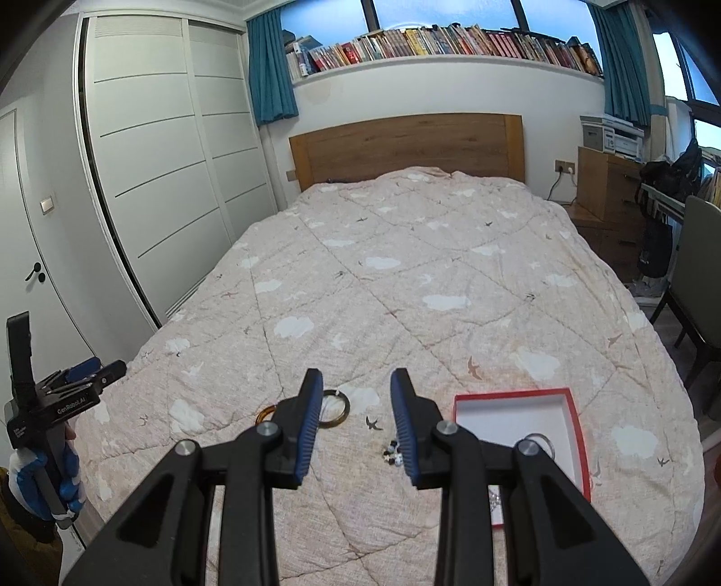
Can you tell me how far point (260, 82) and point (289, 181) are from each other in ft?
2.75

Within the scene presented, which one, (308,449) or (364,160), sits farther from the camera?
(364,160)

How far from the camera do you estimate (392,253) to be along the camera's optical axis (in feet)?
2.92

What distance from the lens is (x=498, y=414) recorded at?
0.38 metres

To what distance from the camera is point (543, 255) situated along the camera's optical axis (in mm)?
737

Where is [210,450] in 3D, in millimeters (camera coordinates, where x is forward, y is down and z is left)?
(65, 43, 43)

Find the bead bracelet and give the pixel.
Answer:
(393, 453)

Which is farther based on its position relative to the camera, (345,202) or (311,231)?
(345,202)

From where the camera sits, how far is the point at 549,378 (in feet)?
1.30

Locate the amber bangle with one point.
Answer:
(266, 413)

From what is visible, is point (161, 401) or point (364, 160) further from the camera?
point (364, 160)

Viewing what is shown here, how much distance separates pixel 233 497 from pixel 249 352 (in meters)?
0.60

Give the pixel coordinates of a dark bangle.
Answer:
(346, 412)

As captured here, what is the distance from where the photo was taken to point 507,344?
1.617ft

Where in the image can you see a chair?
[694,280]

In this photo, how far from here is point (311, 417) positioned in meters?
0.09

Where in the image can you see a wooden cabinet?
[604, 180]

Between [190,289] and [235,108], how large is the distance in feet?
4.17

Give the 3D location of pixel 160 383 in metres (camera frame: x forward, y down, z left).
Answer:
(0.541, 0.198, 0.487)

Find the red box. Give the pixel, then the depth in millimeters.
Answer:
(509, 395), 369 millimeters

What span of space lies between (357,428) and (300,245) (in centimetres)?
80.8

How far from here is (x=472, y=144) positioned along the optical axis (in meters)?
1.40

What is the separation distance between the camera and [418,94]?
134.4 centimetres
